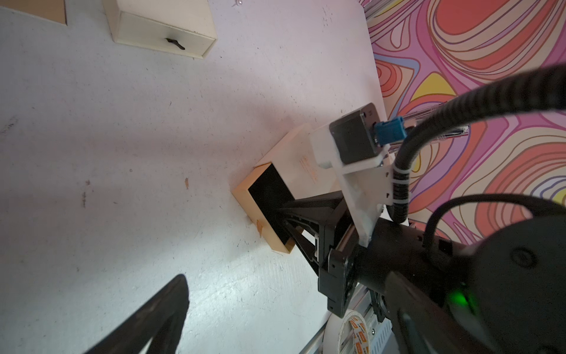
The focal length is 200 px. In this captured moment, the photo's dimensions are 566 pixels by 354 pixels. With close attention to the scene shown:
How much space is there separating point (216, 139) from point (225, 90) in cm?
6.0

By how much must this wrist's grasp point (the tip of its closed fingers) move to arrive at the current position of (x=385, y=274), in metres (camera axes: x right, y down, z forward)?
(0.078, 0.023, 0.058)

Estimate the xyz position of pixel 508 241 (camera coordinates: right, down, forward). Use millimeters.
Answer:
(95, 27, 83)

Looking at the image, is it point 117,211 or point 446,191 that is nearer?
point 117,211

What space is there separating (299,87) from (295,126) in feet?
0.239

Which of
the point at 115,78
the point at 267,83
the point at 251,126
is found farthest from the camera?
the point at 267,83

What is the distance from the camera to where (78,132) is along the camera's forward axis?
140 mm

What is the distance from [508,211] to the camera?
1.715 ft

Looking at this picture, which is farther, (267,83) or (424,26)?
(424,26)

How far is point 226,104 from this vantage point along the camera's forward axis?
230mm

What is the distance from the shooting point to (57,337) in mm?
120

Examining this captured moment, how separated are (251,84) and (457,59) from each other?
2.150ft

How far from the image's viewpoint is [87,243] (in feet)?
0.442

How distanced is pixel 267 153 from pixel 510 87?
0.215m

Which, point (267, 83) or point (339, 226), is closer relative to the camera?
point (339, 226)

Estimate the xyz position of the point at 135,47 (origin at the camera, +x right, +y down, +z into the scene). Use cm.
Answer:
(-13.1, -10.4, 17.4)

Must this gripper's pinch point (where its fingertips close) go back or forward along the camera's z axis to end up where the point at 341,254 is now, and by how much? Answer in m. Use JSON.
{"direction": "forward", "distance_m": 0.054}

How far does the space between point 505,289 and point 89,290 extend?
0.748 feet

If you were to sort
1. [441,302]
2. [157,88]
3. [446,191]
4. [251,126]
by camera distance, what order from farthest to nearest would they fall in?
[446,191] > [251,126] > [157,88] > [441,302]

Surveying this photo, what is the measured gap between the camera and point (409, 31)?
2.124ft

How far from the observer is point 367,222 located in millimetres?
159

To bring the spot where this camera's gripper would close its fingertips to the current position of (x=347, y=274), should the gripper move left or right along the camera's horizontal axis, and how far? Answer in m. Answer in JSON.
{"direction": "right", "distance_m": 0.049}

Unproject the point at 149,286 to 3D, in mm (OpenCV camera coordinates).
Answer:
(-105, 82, 154)

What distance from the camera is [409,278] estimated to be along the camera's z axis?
5.68 inches

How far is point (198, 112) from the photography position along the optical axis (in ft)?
0.673

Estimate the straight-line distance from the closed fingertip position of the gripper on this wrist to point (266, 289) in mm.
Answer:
154

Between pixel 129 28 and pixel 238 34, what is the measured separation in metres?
0.137
